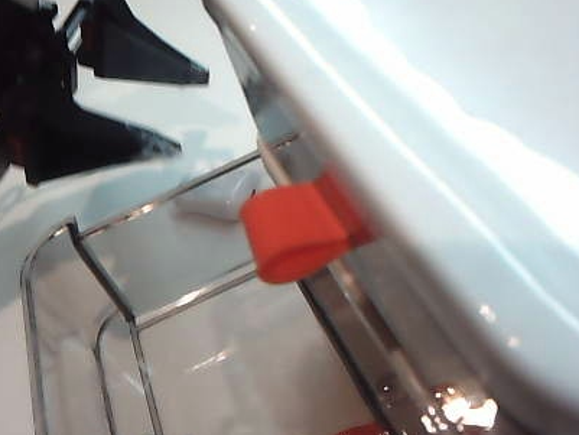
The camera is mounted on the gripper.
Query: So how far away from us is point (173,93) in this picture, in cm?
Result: 53.7
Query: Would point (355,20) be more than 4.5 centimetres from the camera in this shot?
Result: yes
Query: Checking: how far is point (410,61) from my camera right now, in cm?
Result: 9.4
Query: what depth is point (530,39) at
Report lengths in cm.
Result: 9.1
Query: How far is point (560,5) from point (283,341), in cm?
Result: 28.2
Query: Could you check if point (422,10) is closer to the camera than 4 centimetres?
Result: no
